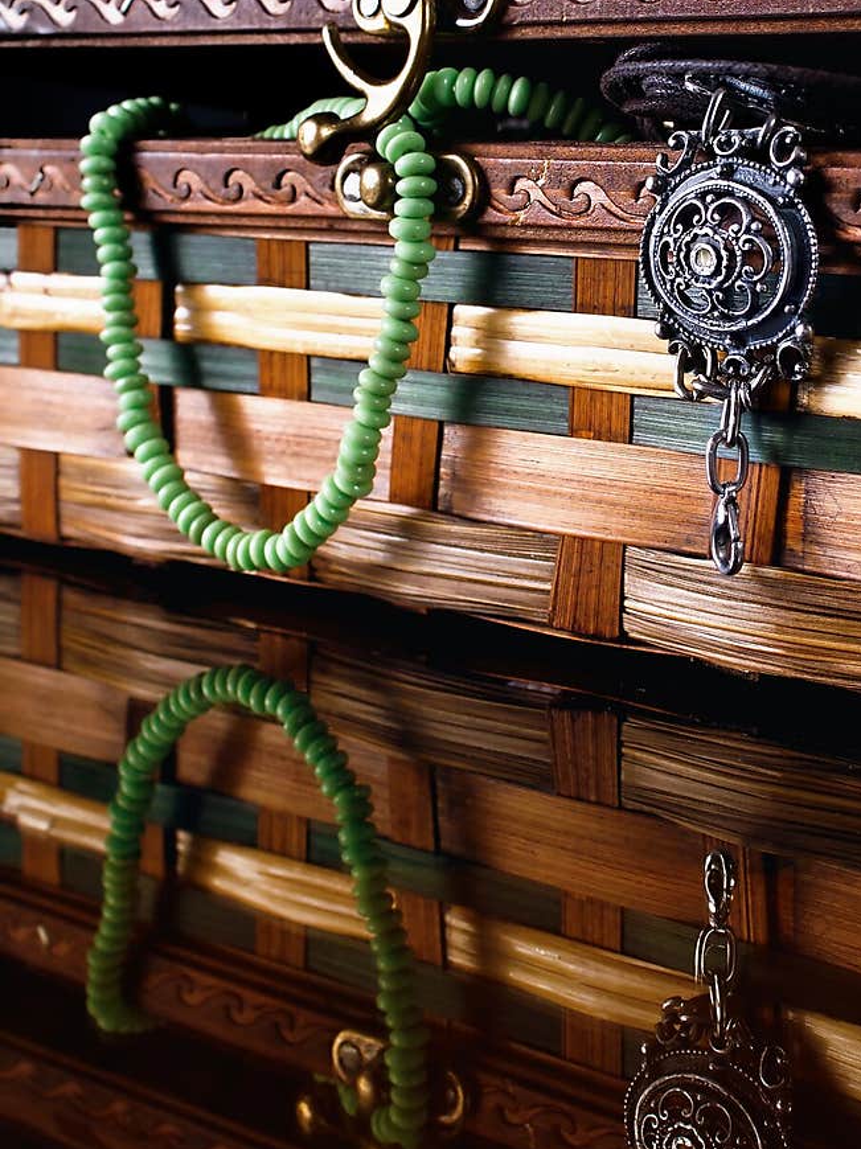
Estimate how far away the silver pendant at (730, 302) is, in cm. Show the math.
Edges: (672, 134), (736, 573)
True size ~ 6.0 cm
Apparent size = sqrt((736 - 672)**2 + (573 - 134)**2) = 444 px
Focal length ~ 2080 px
Depth = focal length * true size / apparent size = 2080 * 6.0 / 444 = 28.1 cm
